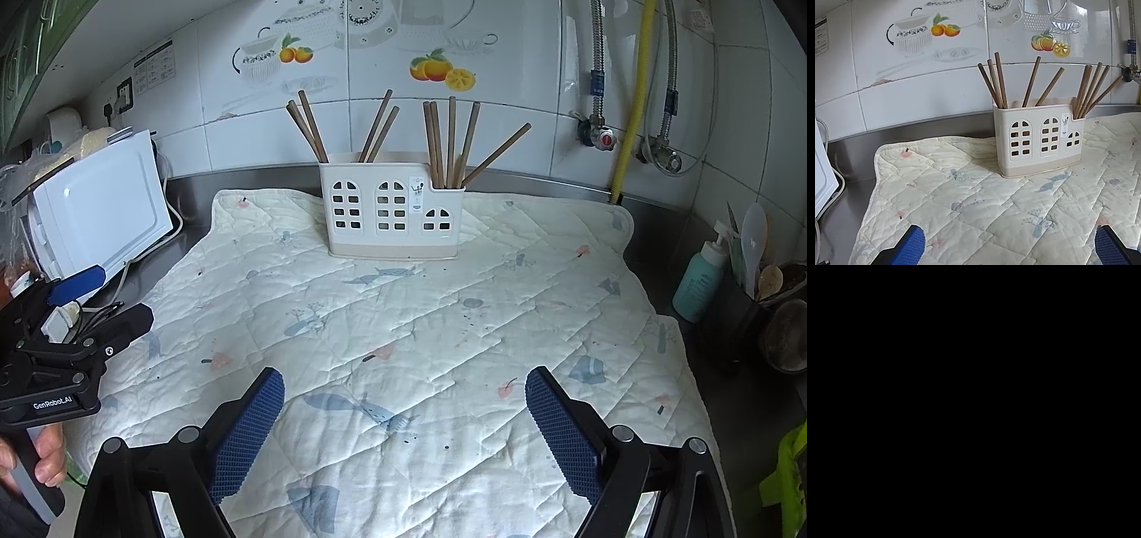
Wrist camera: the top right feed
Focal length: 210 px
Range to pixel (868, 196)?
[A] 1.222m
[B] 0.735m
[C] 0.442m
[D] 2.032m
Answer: [C] 0.442m
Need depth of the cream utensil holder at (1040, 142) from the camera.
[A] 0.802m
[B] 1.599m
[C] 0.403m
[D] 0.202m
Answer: [C] 0.403m
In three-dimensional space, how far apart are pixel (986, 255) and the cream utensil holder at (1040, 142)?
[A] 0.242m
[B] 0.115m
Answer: [A] 0.242m
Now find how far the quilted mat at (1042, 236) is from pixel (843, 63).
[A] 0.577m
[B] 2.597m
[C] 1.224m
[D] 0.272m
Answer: [A] 0.577m
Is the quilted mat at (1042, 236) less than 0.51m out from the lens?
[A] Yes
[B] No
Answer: [A] Yes
